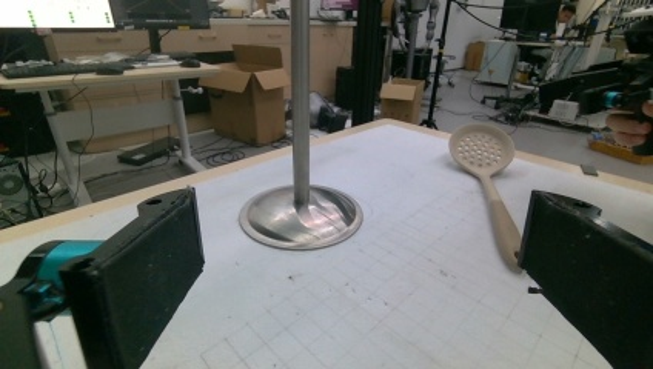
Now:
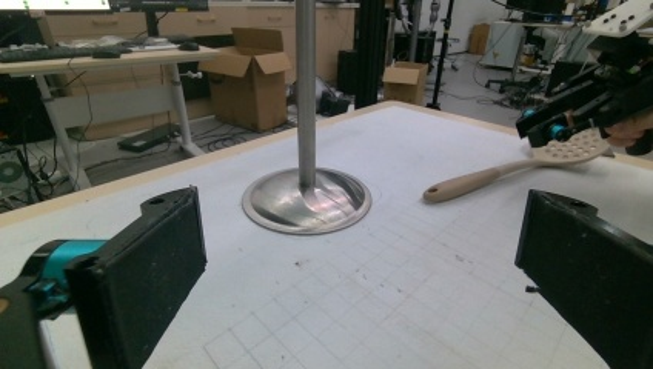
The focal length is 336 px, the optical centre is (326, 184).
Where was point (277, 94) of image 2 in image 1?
[276, 109]
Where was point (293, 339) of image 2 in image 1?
[284, 348]
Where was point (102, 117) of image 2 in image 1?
[103, 131]
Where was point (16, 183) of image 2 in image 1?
[16, 196]
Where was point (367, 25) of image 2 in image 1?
[364, 44]
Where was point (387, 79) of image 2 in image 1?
[384, 95]
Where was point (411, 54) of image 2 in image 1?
[408, 71]
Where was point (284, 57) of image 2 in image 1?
[283, 73]
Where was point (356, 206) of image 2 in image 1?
[348, 223]
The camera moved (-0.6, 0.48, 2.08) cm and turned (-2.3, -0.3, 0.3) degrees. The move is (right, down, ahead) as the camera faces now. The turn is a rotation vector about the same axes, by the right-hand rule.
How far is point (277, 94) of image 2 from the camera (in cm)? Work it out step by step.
In image 1: (276, 109)
Lens distortion: small
Corrected for the turn = (276, 109) rotated by (2.3, 0.3, -0.3) degrees = (277, 95)
Disparity in y = 95 − 94 = 1 px, too small to triangulate
Estimated depth ≈ 237.4 cm
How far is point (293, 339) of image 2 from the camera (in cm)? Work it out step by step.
In image 1: (284, 348)
Lens distortion: small
Corrected for the turn = (284, 348) rotated by (2.3, 0.3, -0.3) degrees = (287, 332)
Disparity in y = 332 − 339 = -7 px, too small to triangulate
Estimated depth ≈ 23.0 cm
